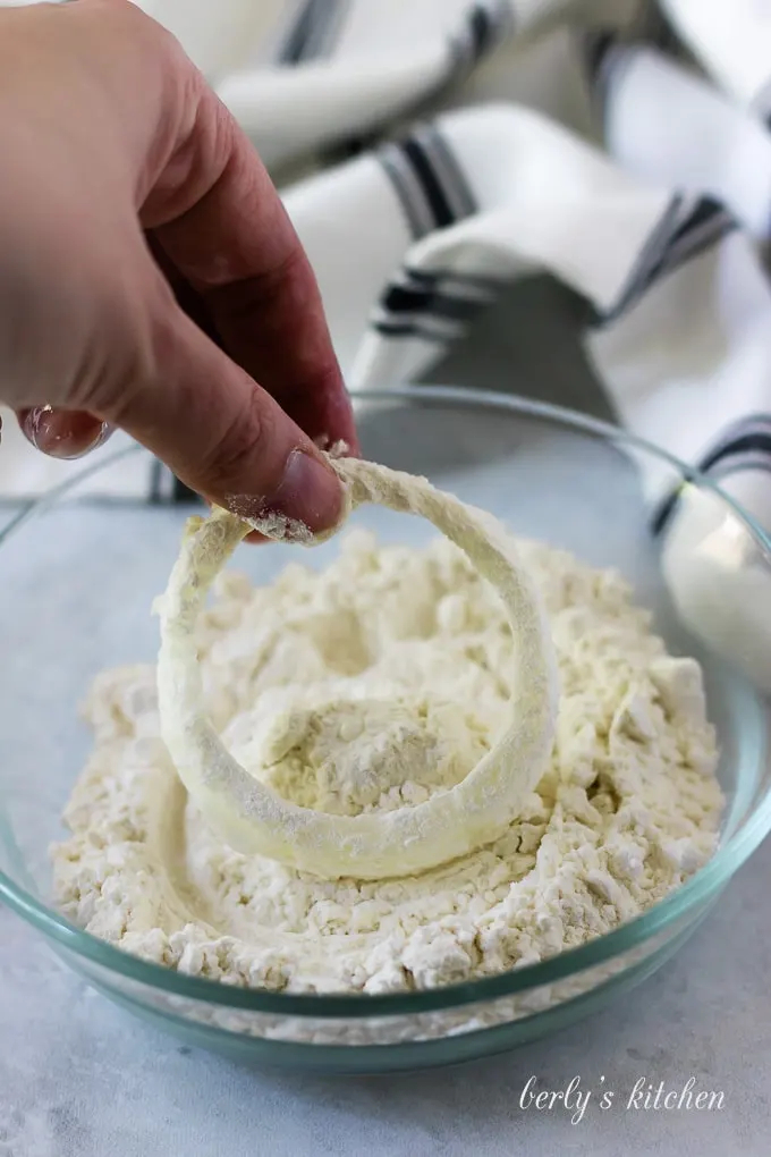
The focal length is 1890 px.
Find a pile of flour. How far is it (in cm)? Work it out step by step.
Pixel: (395, 741)
Endpoints: (52, 852), (709, 727)
Size in pixels = sqrt((709 - 52)^2 + (852 - 727)^2) = 669 px
Physical size ≈ 14.2 cm
Depth = focal length * physical size / size in pixels = 1890 * 14.2 / 669 = 40.1 cm
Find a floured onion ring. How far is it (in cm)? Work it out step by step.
Pixel: (369, 829)
Endpoints: (164, 736), (556, 681)
Size in pixels = sqrt((556 - 164)^2 + (736 - 681)^2) = 396 px
Physical size ≈ 8.0 cm
Depth = focal length * physical size / size in pixels = 1890 * 8.0 / 396 = 38.2 cm
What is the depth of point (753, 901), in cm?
41.6
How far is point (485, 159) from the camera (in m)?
0.558
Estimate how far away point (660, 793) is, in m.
0.399
